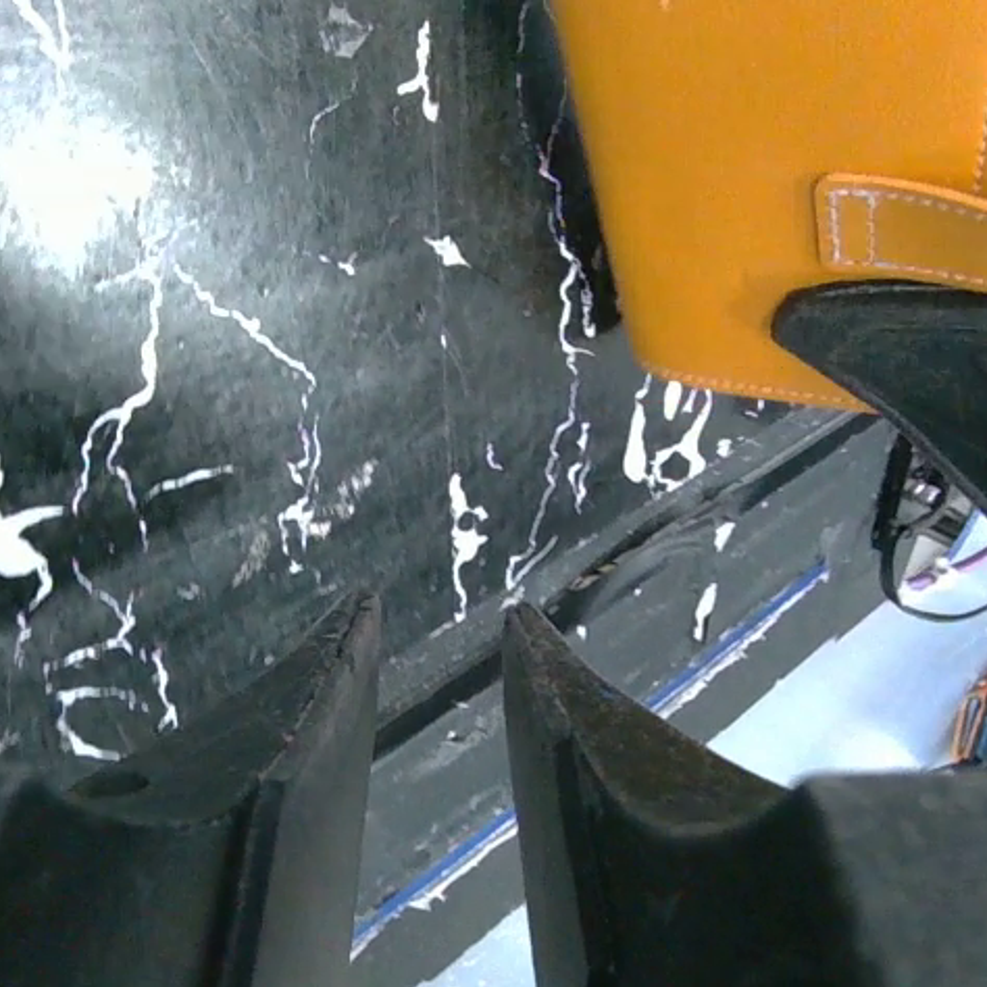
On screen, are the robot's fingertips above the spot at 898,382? No
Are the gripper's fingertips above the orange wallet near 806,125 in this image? No
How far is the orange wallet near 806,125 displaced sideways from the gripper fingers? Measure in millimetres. 60 millimetres to the right
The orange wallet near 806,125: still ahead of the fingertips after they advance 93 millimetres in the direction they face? No
